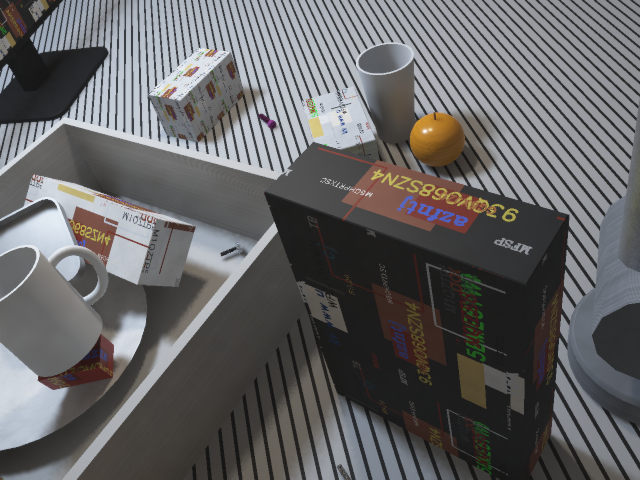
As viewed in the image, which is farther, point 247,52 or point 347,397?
point 247,52

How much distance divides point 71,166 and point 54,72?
0.417m

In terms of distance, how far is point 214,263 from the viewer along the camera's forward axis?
0.780 m

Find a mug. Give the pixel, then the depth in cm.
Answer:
[47,309], 59.2 cm

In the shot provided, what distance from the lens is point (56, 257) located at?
2.010 ft

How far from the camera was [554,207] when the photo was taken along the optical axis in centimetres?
73.3

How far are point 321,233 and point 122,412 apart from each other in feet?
0.742

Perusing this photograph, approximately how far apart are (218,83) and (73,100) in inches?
12.27

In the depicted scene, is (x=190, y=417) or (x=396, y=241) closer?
(x=396, y=241)

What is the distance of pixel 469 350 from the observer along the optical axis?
42.5cm

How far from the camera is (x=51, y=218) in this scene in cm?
73.8

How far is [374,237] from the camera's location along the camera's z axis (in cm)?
40.0

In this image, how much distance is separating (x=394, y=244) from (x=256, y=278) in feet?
0.811

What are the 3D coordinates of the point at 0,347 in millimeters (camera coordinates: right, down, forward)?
(-367, 123, 753)

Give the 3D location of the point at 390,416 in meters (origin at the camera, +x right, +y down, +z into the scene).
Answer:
(0.063, 0.158, 0.586)

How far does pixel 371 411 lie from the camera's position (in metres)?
0.605

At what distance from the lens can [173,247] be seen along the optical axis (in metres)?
0.710

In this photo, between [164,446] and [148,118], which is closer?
[164,446]
